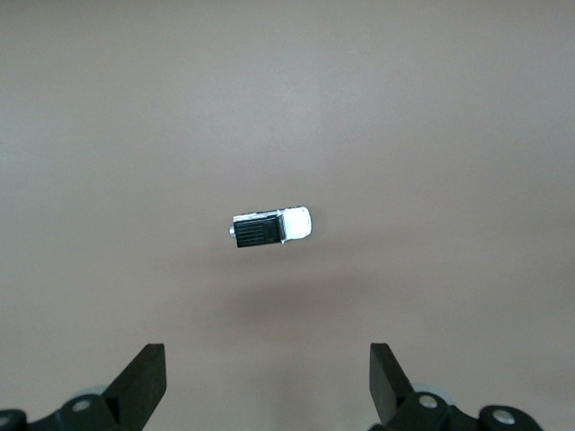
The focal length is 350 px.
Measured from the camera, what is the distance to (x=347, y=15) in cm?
53.8

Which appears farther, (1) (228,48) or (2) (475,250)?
(2) (475,250)

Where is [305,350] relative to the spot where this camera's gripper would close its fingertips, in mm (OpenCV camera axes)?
(39, 175, 464)

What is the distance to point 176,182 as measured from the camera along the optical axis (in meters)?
0.58

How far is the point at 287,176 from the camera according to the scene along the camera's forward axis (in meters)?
0.58

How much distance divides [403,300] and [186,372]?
16.37 inches

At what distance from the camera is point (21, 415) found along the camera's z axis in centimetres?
10.1

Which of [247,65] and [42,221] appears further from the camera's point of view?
[42,221]

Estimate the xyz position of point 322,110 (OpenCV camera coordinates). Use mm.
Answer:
(53, -175, 561)

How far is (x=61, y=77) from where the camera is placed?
1.825ft

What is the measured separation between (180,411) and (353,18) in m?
0.75

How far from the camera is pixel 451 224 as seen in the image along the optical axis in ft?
1.93

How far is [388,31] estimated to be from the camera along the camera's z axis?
1.775 ft

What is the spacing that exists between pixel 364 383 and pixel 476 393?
0.688ft

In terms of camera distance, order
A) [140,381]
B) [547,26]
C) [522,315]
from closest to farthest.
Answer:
[140,381], [547,26], [522,315]

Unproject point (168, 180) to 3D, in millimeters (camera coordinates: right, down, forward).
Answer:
(-204, -66, 582)

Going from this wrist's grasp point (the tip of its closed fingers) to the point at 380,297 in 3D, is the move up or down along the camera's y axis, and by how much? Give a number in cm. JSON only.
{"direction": "down", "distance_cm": 7.5}

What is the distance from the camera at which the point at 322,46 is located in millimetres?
545

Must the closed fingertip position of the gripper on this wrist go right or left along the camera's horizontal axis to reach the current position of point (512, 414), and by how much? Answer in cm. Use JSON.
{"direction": "right", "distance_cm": 7.3}

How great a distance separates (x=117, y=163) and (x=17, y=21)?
260 millimetres

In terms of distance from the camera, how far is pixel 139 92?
55.9cm

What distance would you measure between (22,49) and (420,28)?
0.63 metres

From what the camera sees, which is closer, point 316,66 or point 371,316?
point 316,66

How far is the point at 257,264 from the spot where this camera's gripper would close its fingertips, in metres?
0.44

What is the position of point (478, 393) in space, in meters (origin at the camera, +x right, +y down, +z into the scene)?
(0.348, 0.323, 0.638)

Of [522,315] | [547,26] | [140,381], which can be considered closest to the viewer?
[140,381]

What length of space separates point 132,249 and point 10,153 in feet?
0.83
